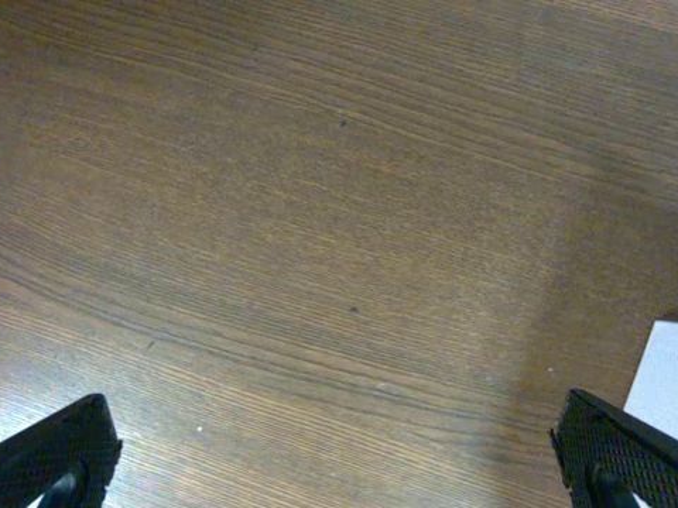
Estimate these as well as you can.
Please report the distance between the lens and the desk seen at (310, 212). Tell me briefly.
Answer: The estimated depth of the desk seen at (310, 212) from the camera is 28.2 centimetres.
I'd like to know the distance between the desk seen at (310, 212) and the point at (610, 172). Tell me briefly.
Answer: The desk seen at (310, 212) and the point at (610, 172) sit about 18.2 centimetres from each other.
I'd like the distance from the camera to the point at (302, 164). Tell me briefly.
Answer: Relative to the camera, the point at (302, 164) sits at a depth of 28.5 centimetres.
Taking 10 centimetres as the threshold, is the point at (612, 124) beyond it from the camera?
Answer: yes
